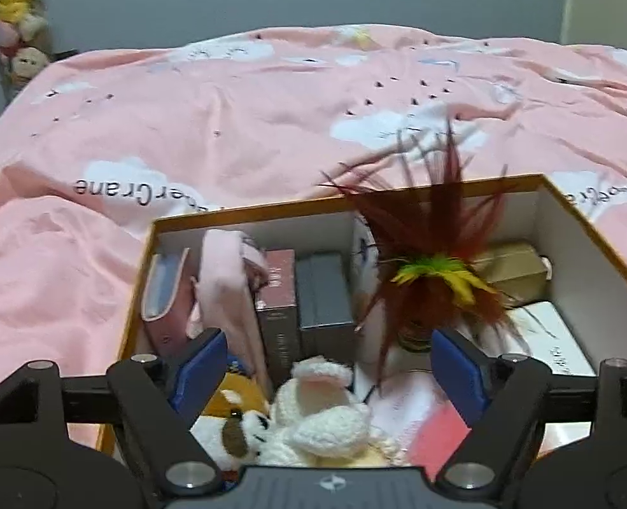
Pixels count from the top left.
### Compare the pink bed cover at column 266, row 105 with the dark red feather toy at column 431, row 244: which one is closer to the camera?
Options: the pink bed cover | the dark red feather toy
the dark red feather toy

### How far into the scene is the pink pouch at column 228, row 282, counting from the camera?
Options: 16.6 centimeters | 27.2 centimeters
27.2 centimeters

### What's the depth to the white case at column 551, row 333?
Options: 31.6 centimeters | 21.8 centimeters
31.6 centimeters

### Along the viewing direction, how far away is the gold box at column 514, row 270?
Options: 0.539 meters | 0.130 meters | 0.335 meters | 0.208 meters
0.335 meters

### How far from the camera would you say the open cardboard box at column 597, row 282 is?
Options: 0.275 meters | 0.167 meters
0.275 meters

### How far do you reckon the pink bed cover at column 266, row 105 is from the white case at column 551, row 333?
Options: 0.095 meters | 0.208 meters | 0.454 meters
0.454 meters

